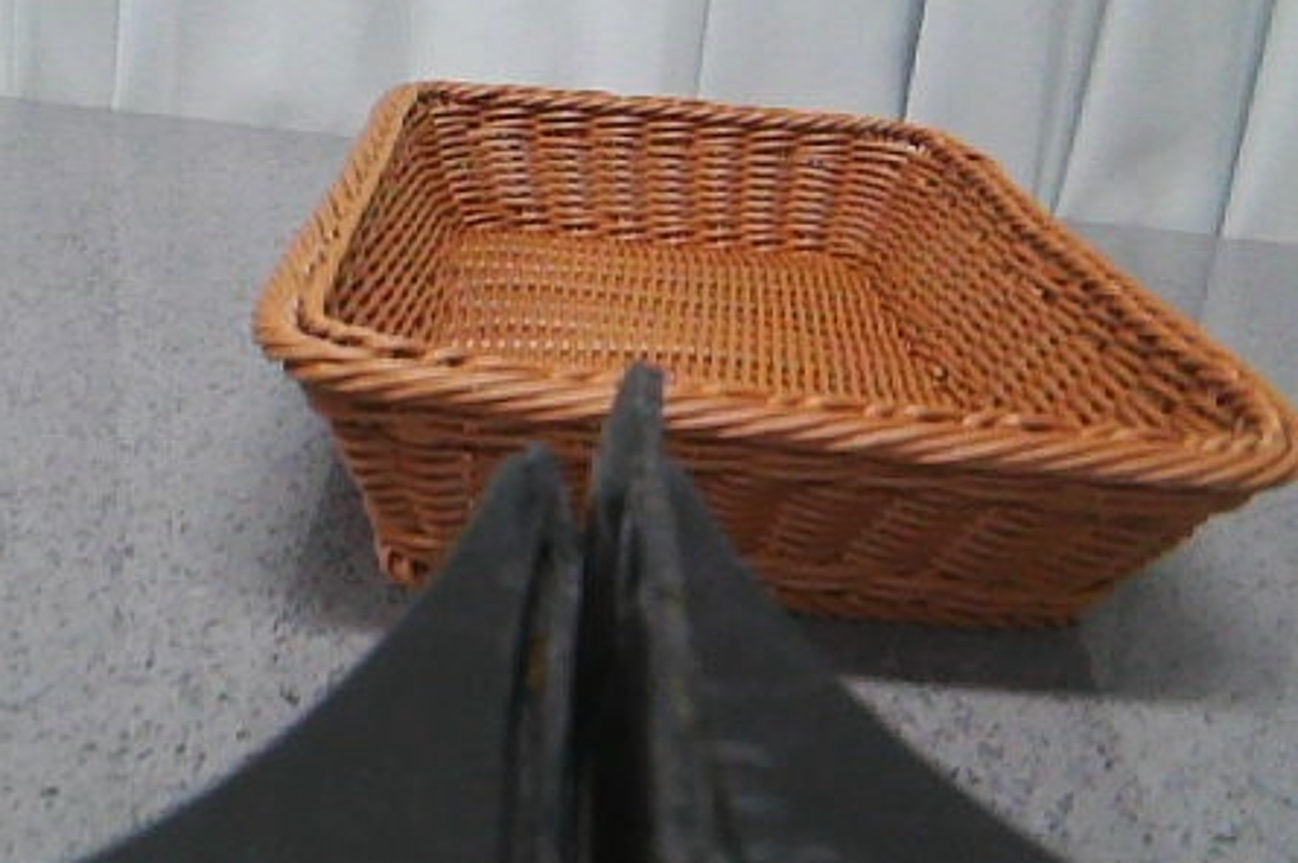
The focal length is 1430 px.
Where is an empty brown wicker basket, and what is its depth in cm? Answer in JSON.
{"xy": [791, 345], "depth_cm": 50.3}
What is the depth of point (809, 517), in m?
0.318
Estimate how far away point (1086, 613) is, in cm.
36.8
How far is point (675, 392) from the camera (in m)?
0.299
